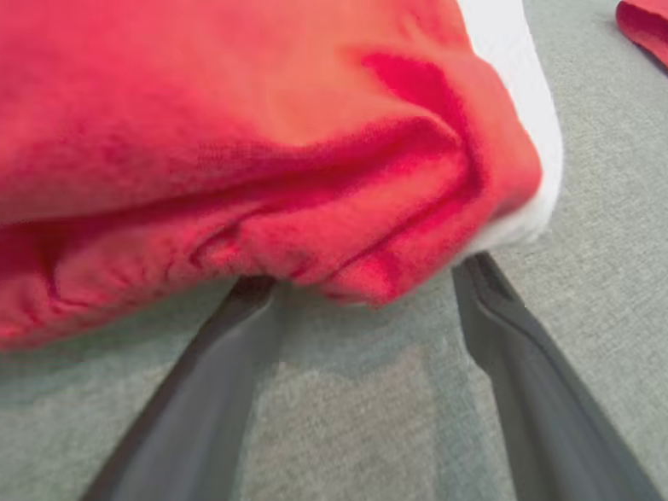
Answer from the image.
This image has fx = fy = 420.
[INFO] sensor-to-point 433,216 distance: 7 centimetres
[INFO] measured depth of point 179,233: 7 centimetres
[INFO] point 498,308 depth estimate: 8 centimetres
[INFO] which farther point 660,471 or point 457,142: point 660,471
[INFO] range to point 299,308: 11 centimetres
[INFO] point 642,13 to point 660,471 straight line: 32 centimetres
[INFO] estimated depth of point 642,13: 27 centimetres
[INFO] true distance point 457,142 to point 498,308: 3 centimetres
